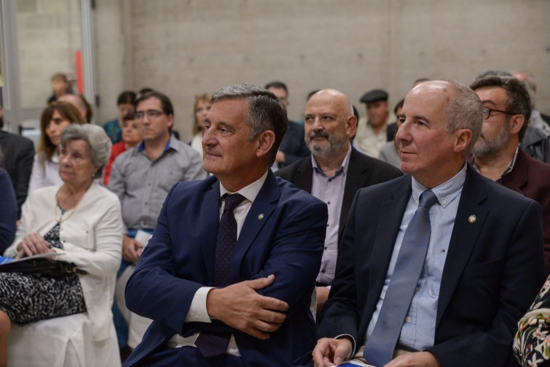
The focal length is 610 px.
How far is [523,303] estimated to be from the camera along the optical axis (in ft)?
6.10

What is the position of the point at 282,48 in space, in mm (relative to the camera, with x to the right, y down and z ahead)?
(99, -1698, 7723)

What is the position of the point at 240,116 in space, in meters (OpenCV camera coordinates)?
(-0.12, -0.23, 2.08)

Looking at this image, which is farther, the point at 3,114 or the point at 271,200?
the point at 3,114

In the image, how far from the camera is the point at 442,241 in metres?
1.98

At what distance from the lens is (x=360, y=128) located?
6.84m

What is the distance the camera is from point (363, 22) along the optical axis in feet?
24.4

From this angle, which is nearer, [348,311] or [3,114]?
[348,311]

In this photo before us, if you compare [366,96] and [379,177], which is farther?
[366,96]

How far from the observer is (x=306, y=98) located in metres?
7.61

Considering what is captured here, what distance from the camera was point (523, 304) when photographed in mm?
1859

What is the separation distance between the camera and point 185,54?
800cm

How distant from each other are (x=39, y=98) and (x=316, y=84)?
10.8ft

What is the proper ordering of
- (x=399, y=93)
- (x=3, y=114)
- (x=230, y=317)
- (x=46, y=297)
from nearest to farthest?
(x=230, y=317) < (x=46, y=297) < (x=3, y=114) < (x=399, y=93)

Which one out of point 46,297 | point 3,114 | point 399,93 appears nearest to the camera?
point 46,297

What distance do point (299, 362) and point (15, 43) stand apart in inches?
215

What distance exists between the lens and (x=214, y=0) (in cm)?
782

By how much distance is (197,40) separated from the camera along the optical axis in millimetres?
7949

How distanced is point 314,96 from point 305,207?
61.0 inches

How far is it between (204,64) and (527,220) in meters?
6.51

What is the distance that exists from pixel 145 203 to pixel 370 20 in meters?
4.31

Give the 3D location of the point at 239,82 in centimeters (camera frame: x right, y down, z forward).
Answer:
(-45, -130, 788)

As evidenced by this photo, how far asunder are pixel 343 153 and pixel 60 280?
161 cm
